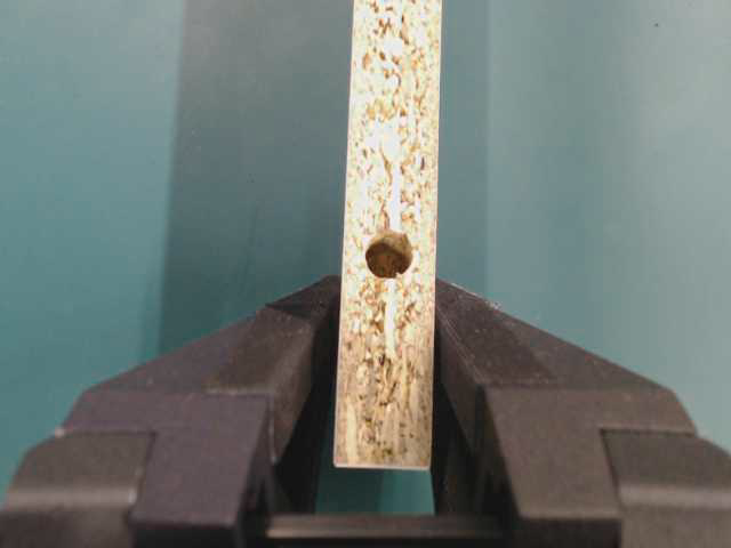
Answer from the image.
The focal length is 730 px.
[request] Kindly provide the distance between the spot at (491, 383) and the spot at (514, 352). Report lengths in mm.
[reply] 15 mm.
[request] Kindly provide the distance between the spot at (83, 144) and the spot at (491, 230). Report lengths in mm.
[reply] 98 mm.
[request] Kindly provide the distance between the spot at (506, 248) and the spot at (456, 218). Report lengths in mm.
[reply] 14 mm.
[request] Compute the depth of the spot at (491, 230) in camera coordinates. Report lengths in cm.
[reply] 17.1 cm.
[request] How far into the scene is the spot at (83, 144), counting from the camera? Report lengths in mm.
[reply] 171 mm.
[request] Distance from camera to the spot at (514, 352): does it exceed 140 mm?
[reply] No.
